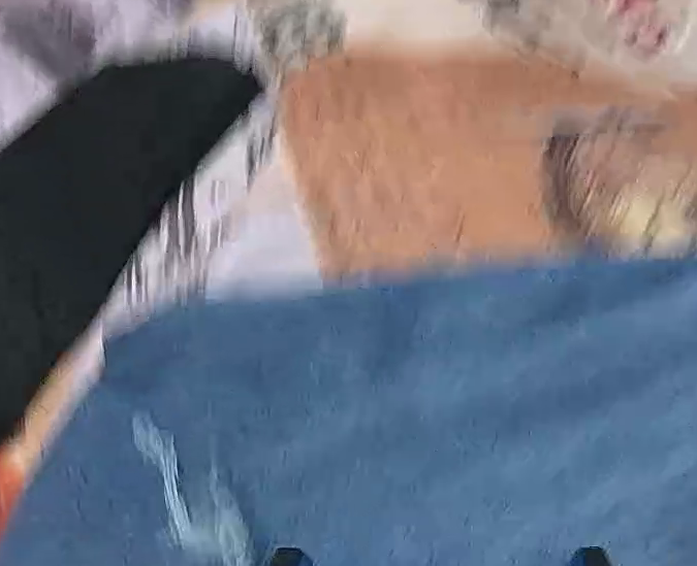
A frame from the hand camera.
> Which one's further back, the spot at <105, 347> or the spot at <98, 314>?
The spot at <98, 314>
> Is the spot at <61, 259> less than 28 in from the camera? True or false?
True
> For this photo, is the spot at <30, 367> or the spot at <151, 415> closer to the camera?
The spot at <151, 415>
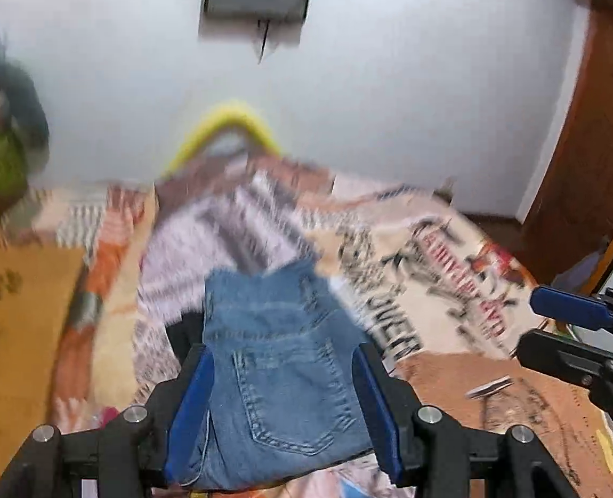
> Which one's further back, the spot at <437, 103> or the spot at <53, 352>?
The spot at <437, 103>
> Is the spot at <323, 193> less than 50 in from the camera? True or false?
True
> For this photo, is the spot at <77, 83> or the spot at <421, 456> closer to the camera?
The spot at <421, 456>
